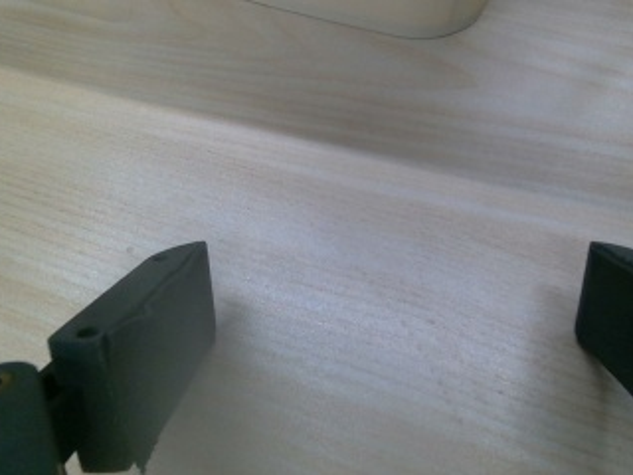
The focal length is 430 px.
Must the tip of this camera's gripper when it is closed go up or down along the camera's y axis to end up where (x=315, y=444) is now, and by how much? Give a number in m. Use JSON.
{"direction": "down", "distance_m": 0.041}

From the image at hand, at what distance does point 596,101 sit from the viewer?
0.446ft

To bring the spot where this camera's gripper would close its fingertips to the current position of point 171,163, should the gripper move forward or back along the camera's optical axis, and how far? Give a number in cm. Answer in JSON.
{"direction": "forward", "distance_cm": 2.8}

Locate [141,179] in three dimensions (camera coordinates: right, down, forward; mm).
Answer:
(-53, -18, 137)

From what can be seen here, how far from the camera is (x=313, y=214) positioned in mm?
126

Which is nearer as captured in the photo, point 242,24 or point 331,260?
point 331,260

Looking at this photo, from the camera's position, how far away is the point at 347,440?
9.9 cm

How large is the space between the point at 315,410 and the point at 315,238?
46 millimetres

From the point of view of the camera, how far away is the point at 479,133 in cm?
13.4

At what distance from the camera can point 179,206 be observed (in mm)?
132

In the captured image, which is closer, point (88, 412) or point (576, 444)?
point (88, 412)

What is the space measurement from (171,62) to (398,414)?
14.0cm

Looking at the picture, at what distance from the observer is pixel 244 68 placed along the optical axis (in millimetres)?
155

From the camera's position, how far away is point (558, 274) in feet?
0.365

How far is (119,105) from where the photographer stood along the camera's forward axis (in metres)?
0.152

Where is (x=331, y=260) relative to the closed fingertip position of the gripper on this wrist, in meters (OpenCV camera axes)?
(-0.015, 0.000, 0.008)

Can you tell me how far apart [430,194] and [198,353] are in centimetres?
7.7

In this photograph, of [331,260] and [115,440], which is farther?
[331,260]

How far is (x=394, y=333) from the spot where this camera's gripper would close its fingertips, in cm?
1.8

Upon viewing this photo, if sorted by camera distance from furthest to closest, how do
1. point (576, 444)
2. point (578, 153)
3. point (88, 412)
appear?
point (578, 153)
point (576, 444)
point (88, 412)

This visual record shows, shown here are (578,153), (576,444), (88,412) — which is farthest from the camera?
(578,153)

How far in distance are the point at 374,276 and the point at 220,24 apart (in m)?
0.116

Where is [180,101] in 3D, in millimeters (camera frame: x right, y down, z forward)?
(-45, -46, 150)

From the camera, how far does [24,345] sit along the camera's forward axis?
11.8cm

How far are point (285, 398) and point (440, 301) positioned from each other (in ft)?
0.151

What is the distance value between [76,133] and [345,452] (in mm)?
129

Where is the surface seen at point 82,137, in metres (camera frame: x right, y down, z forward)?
(-0.076, -0.033, 0.147)
